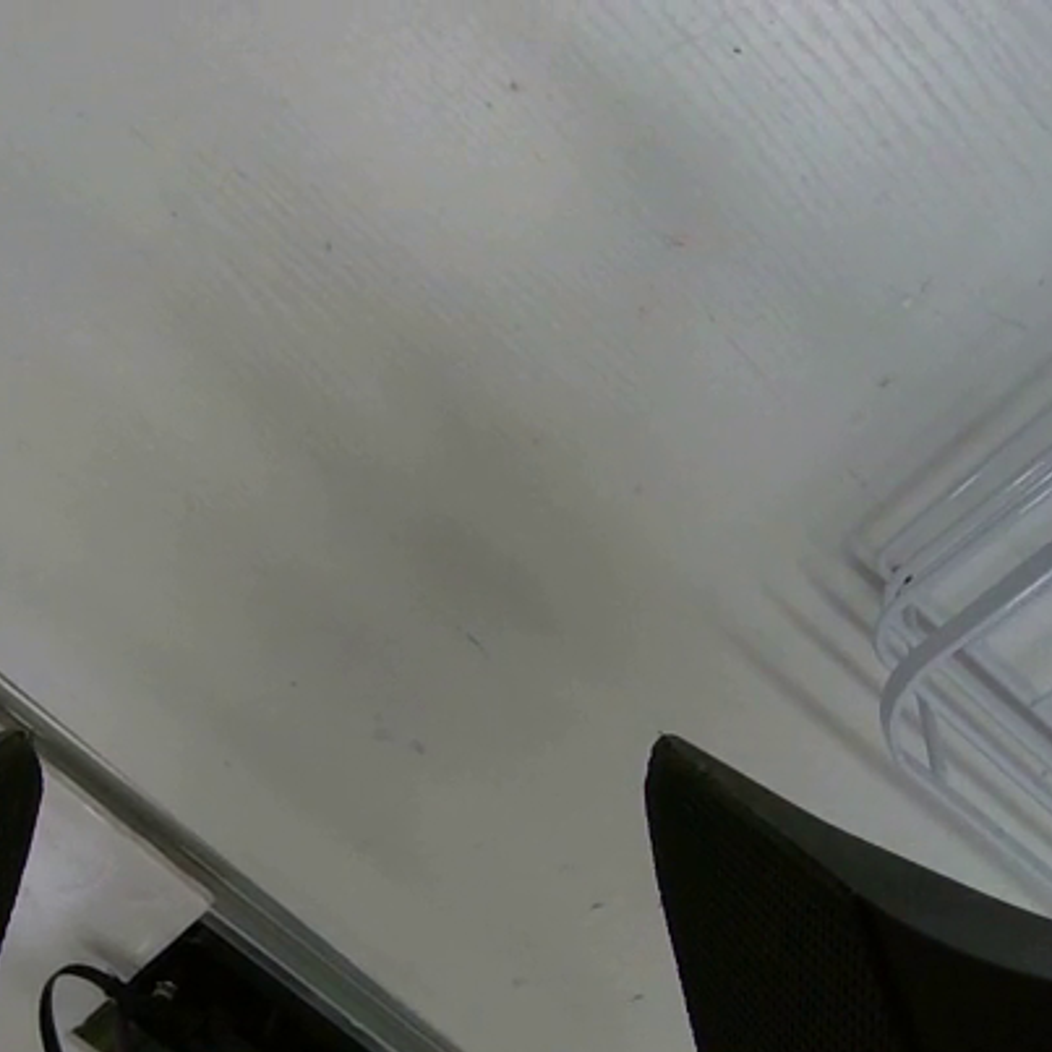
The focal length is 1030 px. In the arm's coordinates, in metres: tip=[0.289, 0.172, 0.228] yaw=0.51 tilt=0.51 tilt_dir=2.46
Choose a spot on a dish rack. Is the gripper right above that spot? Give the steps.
Dish rack: pixel (1048, 627)
Going straight down, the gripper lands at: (495, 436)
Gap right in the picture ~ 0.185 m
Gap up in the picture ~ -0.053 m
Picture right, in the arm's axes = (cos(yaw), sin(yaw)) = (cos(0.51), sin(0.51)) = (0.873, 0.488)
Picture up, in the arm's axes = (-sin(yaw), cos(yaw)) = (-0.488, 0.873)
Move = gap right * picture right + gap up * picture up = 0.185 * (0.873, 0.488) + (-0.053) * (-0.488, 0.873) = (0.187, 0.044) m
Target = tip + move = (0.289, 0.172) + (0.187, 0.044) = (0.476, 0.216) m
Distance to move = sqrt(0.187**2 + 0.044**2) = 0.192 m
Lined up (within 0.02 m)? 0.192 >= 0.02, so no
